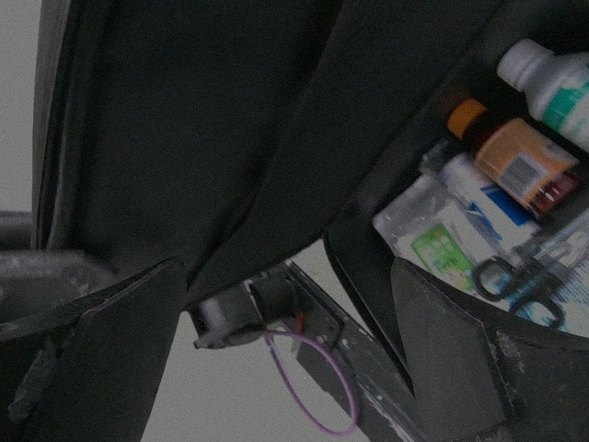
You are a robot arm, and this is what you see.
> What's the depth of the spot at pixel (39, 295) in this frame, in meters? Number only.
0.123
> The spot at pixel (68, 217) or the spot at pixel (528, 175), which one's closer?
spot at pixel (68, 217)
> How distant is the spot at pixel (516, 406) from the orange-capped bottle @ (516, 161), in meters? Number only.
0.224
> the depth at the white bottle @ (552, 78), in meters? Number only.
0.228
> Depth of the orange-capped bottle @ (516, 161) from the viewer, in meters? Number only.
0.245
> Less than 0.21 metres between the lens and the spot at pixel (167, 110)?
yes
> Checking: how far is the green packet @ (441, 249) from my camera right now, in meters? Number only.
0.312
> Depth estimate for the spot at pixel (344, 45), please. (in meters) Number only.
0.147
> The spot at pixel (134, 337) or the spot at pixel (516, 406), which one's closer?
spot at pixel (516, 406)
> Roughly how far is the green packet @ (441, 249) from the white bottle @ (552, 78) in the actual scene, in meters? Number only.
0.148
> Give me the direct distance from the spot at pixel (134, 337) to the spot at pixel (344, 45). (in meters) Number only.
0.131
